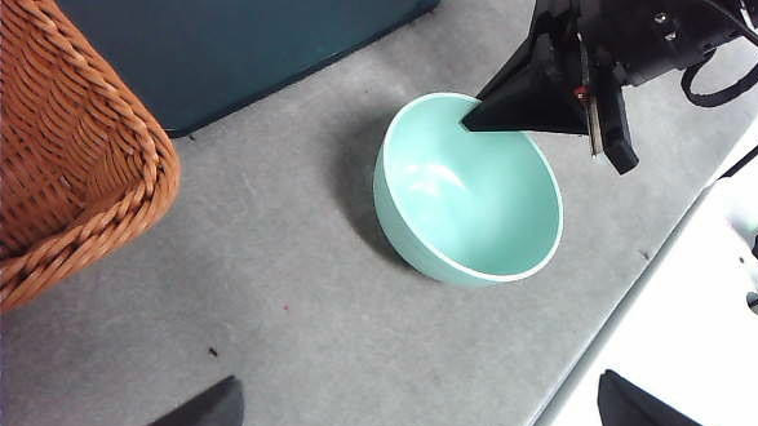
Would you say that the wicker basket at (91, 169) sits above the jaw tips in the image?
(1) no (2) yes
(2)

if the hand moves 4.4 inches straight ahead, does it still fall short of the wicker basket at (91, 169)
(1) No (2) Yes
(2)

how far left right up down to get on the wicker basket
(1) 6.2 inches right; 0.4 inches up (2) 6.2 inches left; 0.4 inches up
(2)

